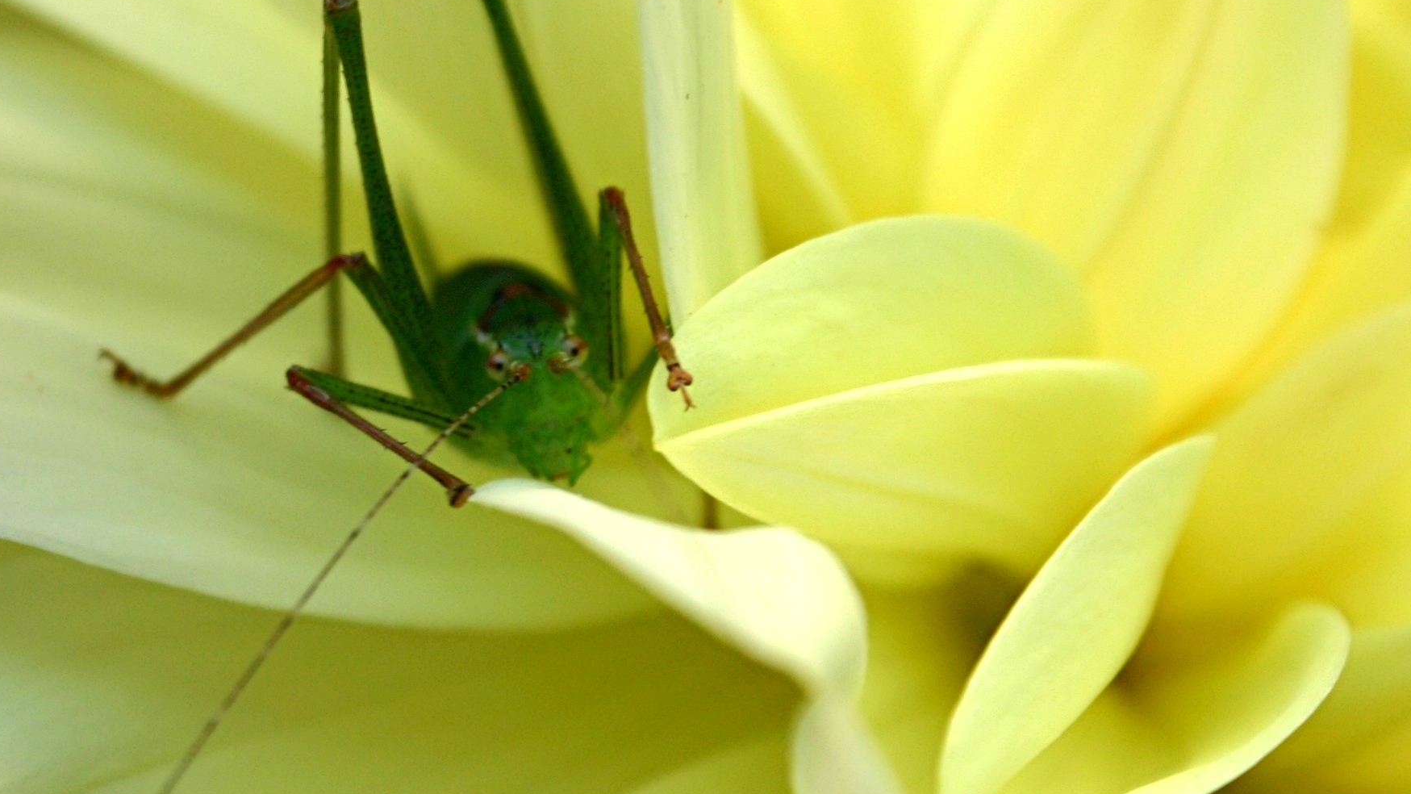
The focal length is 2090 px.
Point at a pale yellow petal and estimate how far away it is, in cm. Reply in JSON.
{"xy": [904, 398], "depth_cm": 5.4}
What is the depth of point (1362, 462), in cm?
6.0
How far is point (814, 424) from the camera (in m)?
0.05
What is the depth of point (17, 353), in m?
0.06
